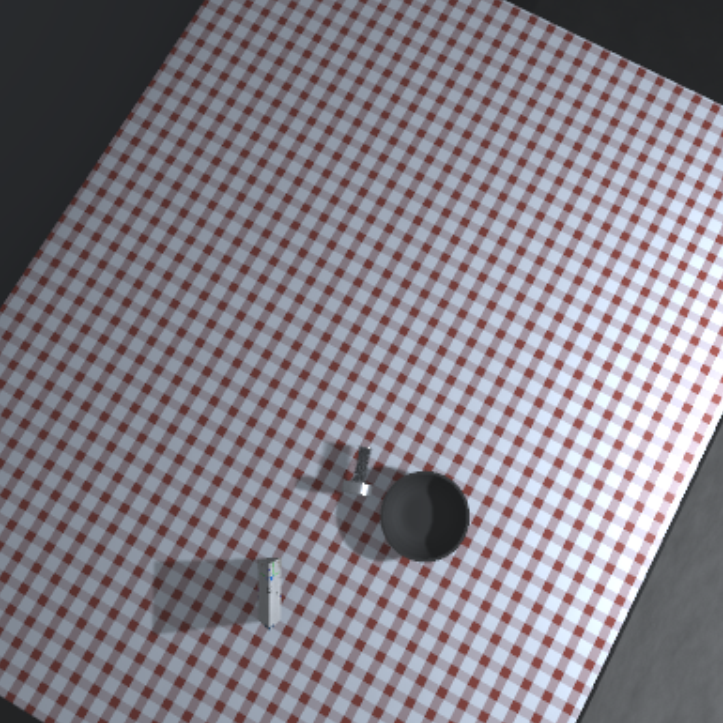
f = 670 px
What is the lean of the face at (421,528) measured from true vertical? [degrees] 88
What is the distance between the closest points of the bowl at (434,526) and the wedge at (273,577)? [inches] 4.3
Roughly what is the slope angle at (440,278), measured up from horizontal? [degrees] 0
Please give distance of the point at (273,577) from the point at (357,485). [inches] 4.7
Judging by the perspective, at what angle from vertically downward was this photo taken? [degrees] 11
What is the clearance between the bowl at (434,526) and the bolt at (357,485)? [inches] 0.6
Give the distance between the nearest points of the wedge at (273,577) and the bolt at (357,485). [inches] 3.7
